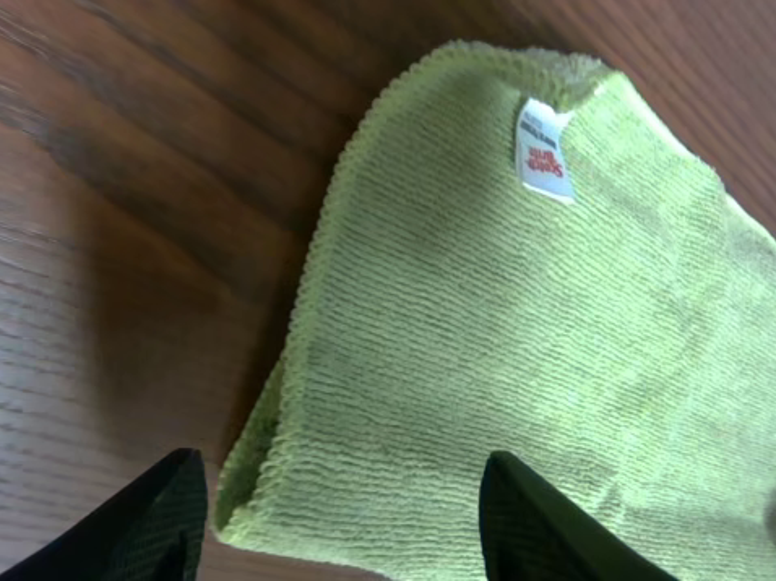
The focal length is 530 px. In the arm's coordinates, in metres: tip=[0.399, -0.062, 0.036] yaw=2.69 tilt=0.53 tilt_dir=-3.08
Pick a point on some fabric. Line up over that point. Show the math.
Fabric: at (603, 335)
Going straight down, the gripper lands at: (274, 412)
Error right in the image ≈ 0.115 m
Error up in the image ≈ 0.004 m
Image right, in the arm's axes = (cos(yaw), sin(yaw)) = (cos(2.69), sin(2.69)) = (-0.900, 0.436)
Image up, in the arm's axes = (-sin(yaw), cos(yaw)) = (-0.436, -0.900)
Move = error right × image right + error up × image up = 0.115 × (-0.900, 0.436) + 0.004 × (-0.436, -0.900) = (-0.105, 0.047) m
New position = tip + move = (0.399, -0.062) + (-0.105, 0.047) = (0.294, -0.015) m
Distance to move = √((-0.105)² + 0.047²) = 0.115 m
Lined up before the move (within 0.02 m)? 0.115 ≥ 0.02, so no
